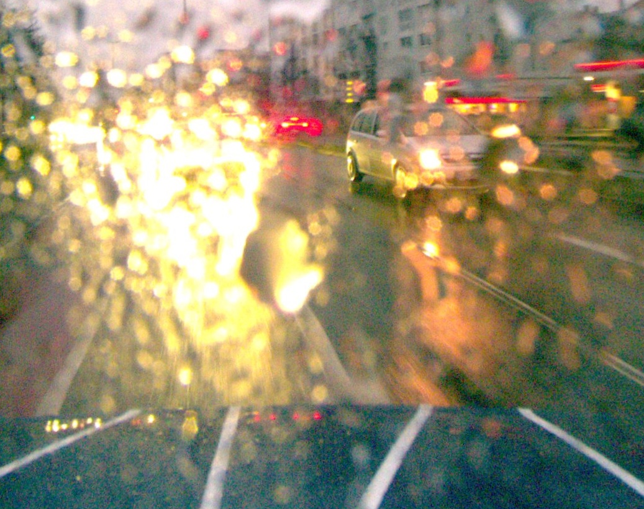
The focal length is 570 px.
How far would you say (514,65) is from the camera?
443 inches

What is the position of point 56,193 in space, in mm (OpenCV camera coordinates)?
(-6156, -1306, 12358)

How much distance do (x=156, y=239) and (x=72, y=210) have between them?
10.6ft

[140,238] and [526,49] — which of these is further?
[526,49]

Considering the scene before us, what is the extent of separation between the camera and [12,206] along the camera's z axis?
10818 mm

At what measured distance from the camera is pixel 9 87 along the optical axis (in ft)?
92.7

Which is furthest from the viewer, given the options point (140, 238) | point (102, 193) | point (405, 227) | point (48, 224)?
point (102, 193)

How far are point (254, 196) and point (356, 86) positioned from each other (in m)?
44.2

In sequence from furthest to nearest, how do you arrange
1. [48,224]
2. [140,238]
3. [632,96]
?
[632,96] → [48,224] → [140,238]

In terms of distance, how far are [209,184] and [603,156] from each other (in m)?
7.72

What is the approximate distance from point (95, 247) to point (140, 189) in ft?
18.4

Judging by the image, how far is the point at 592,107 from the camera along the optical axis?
11.5m

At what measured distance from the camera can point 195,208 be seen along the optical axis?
11.8 m

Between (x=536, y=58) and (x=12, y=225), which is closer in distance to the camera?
(x=12, y=225)

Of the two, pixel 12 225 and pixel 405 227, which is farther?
pixel 405 227

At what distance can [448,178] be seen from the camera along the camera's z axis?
10009mm

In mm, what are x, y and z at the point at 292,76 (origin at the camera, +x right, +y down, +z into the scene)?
(-3673, -21793, 67759)

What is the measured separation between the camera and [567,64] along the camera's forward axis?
11435 mm

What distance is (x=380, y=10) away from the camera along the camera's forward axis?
59.7 metres

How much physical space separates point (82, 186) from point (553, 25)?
1121cm

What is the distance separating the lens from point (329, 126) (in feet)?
213

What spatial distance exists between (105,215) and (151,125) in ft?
121

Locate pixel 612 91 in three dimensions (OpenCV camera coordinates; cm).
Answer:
(543, -315, 1126)
